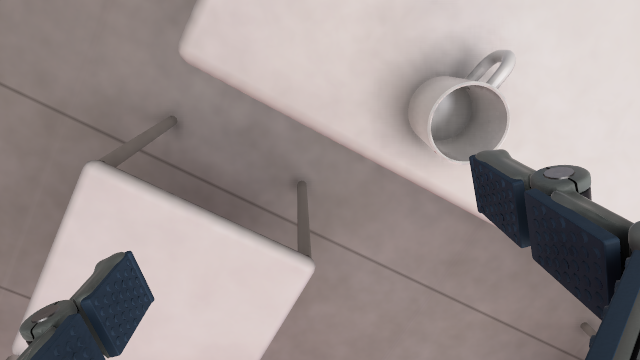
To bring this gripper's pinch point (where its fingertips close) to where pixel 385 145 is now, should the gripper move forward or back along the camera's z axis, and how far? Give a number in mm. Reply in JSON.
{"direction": "forward", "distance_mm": 257}

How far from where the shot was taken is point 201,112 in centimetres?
113.6

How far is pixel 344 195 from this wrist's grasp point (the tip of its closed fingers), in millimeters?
1071

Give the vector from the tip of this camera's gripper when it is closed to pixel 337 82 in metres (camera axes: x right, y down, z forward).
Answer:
(0.023, -0.114, 0.234)

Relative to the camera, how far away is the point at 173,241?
731 mm

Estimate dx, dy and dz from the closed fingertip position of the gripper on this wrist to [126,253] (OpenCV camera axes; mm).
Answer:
(-71, 9, -3)

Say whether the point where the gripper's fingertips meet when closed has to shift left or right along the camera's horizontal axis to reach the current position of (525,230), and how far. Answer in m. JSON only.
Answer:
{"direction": "right", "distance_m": 0.073}

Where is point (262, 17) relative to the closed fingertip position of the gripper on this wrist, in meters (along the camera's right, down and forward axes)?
(-0.046, -0.168, 0.212)

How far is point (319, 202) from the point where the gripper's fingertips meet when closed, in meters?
1.07

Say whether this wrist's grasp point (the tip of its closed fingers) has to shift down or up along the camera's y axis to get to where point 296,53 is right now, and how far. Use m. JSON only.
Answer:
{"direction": "up", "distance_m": 0.139}

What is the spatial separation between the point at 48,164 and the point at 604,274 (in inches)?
52.92

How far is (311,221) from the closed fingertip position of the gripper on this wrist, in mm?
1094

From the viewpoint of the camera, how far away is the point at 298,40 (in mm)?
389

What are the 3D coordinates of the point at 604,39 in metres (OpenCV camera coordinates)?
(0.275, -0.136, 0.404)

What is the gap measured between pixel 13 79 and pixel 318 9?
106.5 cm

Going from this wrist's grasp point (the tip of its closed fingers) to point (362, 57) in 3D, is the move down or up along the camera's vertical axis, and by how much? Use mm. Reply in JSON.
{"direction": "up", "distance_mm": 137}

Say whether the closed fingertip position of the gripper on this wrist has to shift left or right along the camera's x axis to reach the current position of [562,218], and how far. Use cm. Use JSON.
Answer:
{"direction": "right", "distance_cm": 6.8}

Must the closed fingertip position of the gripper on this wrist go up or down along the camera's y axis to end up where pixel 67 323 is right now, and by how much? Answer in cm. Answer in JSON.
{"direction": "down", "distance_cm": 2.3}

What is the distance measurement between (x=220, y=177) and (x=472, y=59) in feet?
2.99

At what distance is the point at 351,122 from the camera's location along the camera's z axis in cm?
41.6
